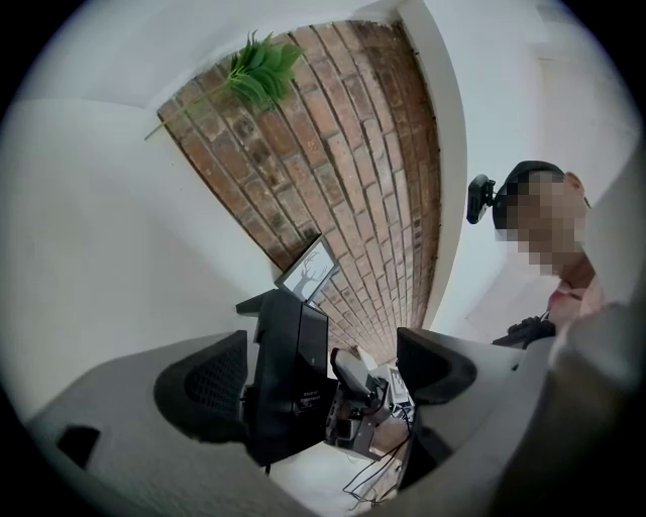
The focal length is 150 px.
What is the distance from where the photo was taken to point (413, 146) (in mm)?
383

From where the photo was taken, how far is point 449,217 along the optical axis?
50.6cm

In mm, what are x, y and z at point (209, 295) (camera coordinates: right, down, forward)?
(-171, 56, 193)

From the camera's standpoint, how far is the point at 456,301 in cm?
106.8

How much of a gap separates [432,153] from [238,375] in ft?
2.360

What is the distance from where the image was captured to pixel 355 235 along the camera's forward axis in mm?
514

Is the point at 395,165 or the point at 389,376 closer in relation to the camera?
the point at 389,376

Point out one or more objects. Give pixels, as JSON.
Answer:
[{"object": "telephone", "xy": [287, 374]}]

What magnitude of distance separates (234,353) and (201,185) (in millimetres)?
373

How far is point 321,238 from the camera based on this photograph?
45.8 cm

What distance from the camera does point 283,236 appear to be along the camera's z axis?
0.434 m

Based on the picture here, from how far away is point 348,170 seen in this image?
38.0 cm

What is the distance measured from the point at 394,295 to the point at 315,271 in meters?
0.629

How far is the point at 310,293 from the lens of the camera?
1.602ft

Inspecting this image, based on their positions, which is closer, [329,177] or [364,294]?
[329,177]

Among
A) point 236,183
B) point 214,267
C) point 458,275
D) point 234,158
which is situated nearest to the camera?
point 214,267

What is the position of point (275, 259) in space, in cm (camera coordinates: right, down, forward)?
(-15.2, 0.3, 46.5)

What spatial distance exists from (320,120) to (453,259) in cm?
76.8
